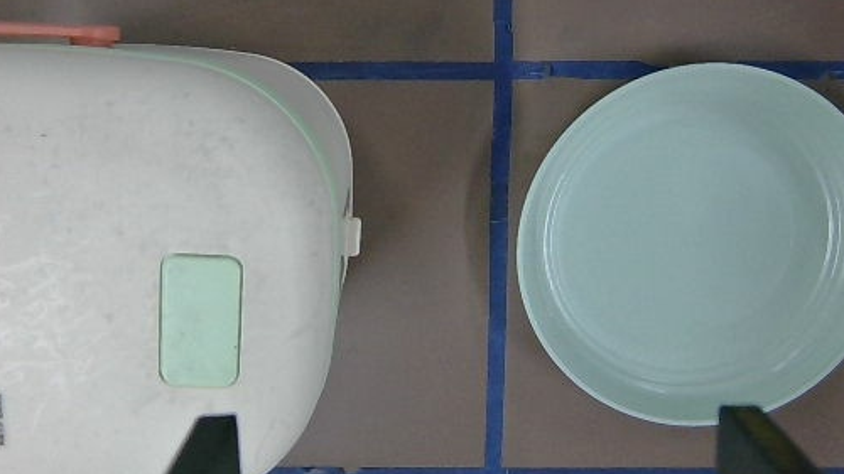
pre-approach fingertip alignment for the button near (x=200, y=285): 8 cm left, 0 cm up
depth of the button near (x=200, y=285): 25 cm
